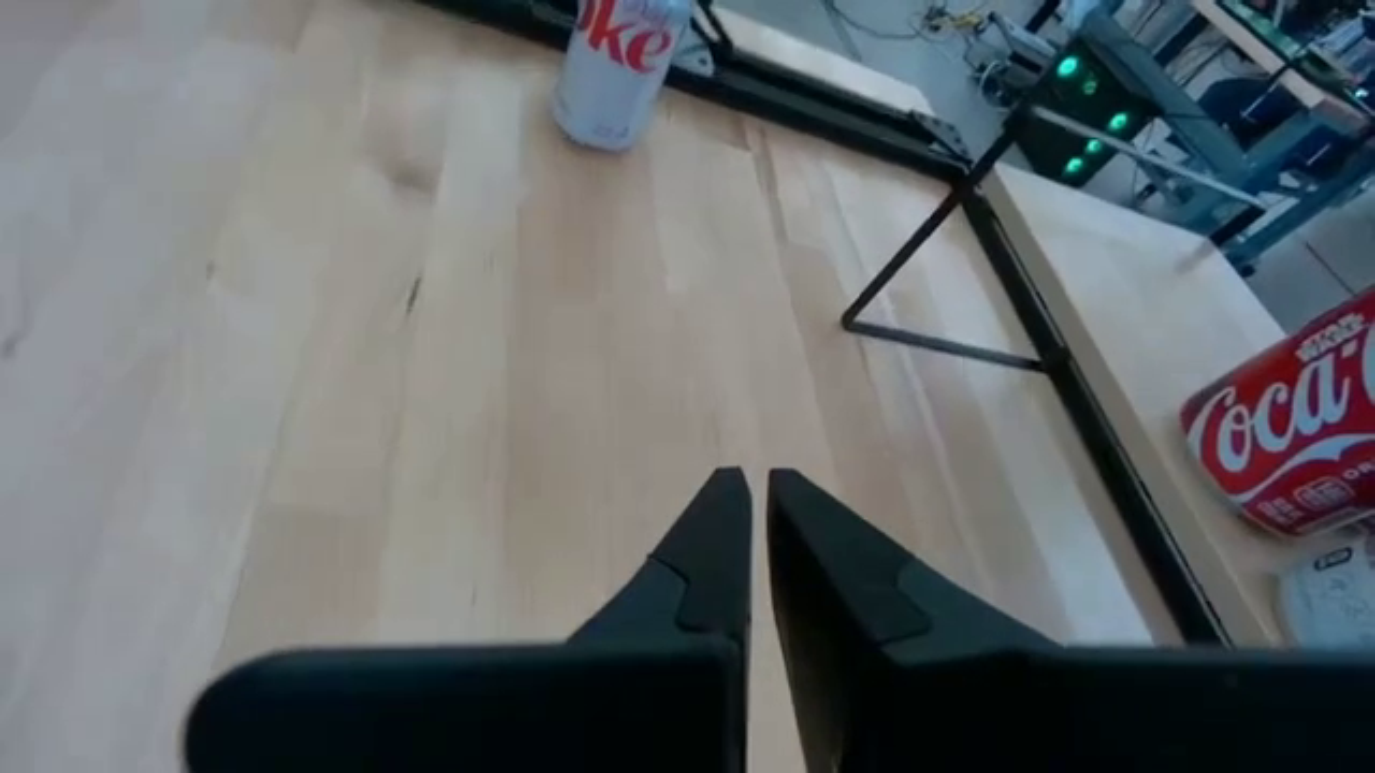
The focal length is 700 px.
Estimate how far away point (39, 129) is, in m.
0.33
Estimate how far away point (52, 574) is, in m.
0.23
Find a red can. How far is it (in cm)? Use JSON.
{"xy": [1277, 419], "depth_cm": 24.7}
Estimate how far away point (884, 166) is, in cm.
66.5
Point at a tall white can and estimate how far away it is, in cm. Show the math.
Location: (613, 106)
Opposite edges: (568, 52), (663, 79)
Size in the image = √((663 − 568)² + (79 − 52)²) = 99 px
Physical size ≈ 6.3 cm
Distance = focal length × physical size / size in the image = 700 × 6.3 / 99 = 44.5 cm
